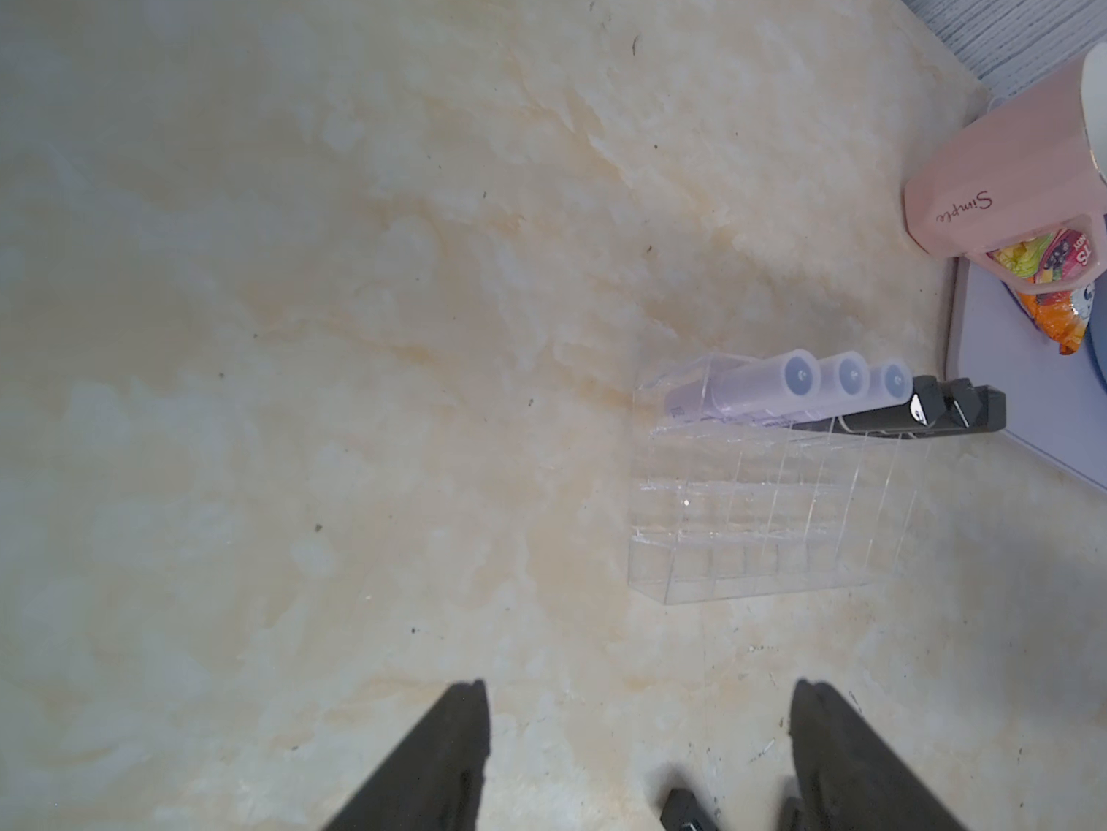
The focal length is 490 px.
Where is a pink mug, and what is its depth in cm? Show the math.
Position in the image: (1044, 165)
Endpoints: (993, 110), (1099, 274)
Size in pixels = sqrt((1099 - 993)^2 + (274 - 110)^2) = 195 px
Actual size: about 10.8 cm
Depth = focal length * actual size / size in pixels = 490 * 10.8 / 195 = 27.1 cm
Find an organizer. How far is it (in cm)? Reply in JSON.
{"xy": [762, 509], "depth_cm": 27.7}
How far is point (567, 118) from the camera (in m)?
0.24
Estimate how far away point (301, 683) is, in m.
0.18
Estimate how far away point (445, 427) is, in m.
0.21
